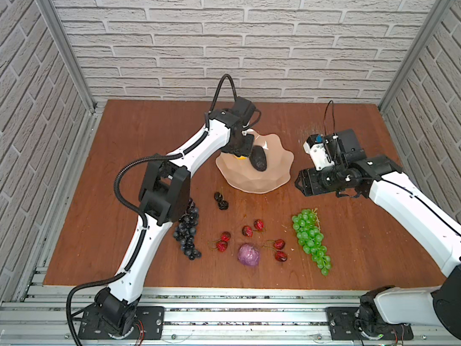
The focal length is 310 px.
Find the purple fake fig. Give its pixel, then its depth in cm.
(249, 255), 81.8 cm
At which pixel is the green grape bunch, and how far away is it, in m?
(307, 223), 0.884 m
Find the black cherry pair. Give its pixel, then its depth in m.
(222, 205), 0.941 m
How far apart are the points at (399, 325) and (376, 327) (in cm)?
11.7
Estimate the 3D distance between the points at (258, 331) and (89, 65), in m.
1.023
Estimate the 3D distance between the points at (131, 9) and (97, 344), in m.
0.934
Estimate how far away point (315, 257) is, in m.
0.847
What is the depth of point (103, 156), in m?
1.086
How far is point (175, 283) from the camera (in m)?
0.817
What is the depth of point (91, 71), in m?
1.153
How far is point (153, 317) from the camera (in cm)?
75.5
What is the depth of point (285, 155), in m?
1.030
